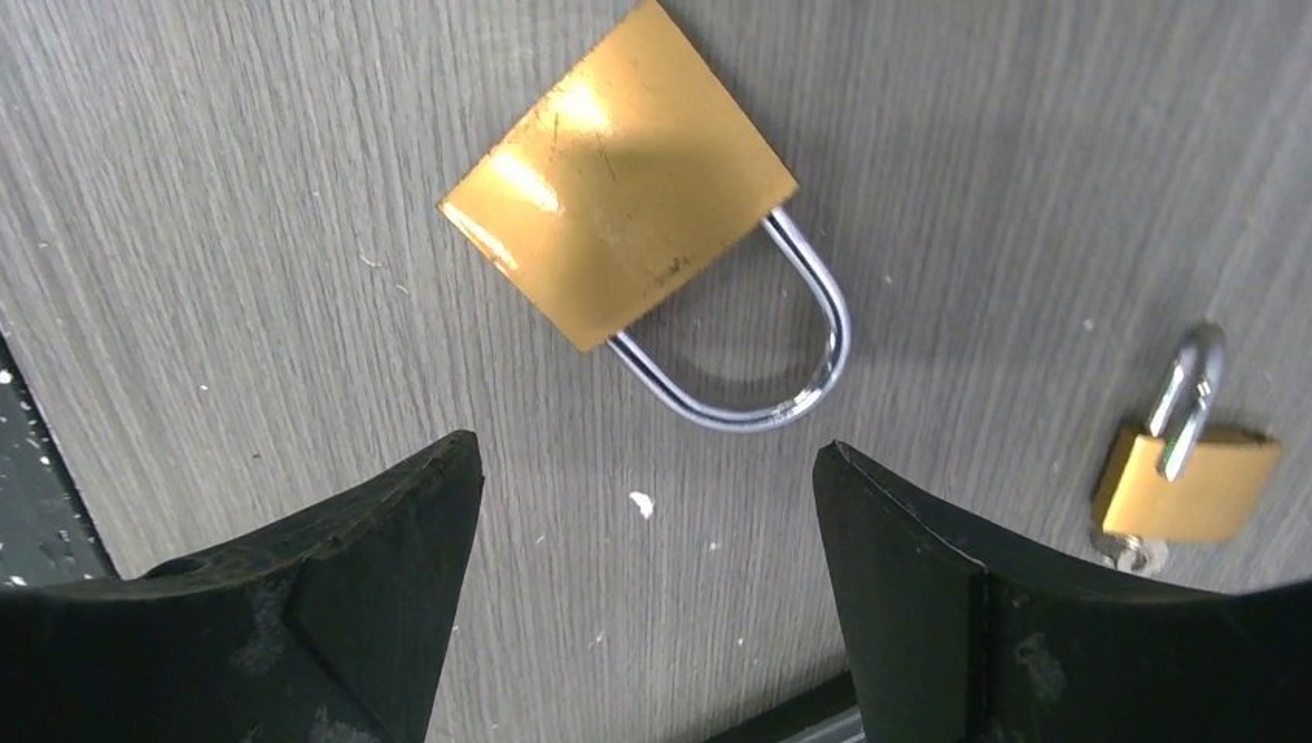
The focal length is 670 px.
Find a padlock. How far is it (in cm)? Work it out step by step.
Pixel: (1187, 472)
Edges: (1148, 420), (1258, 495)
Span in pixels = sqrt((1258 - 1148)**2 + (495 - 420)**2) = 133 px
Real span ~ 3.6 cm
Distance from the camera = focal length * real span / span in pixels = 670 * 3.6 / 133 = 18.1 cm
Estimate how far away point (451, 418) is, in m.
0.20
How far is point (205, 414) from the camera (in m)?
0.20
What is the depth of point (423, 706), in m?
0.12
